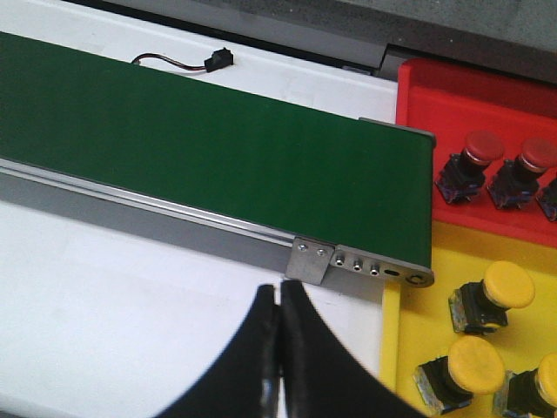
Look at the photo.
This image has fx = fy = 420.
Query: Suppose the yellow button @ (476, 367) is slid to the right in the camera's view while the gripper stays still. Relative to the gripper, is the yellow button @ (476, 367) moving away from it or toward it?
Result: away from it
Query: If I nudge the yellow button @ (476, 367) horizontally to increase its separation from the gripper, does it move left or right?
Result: right
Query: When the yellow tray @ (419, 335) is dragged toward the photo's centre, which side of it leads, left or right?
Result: left
